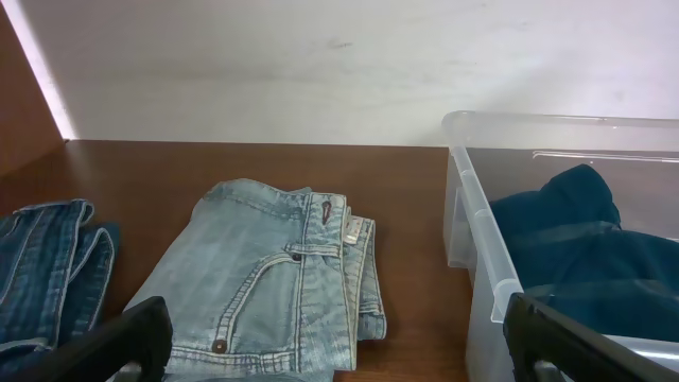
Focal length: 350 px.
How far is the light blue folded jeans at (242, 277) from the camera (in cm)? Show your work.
Actual size ≈ 19.6 cm
Edge pixels: (150, 275), (376, 282)
Apparent size = √((376 - 150)² + (282 - 275)²) = 226 px
Distance = focal length × actual size / apparent size = 350 × 19.6 / 226 = 30.4 cm
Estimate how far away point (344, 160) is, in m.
0.578
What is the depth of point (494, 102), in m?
0.578
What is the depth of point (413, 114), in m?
0.599
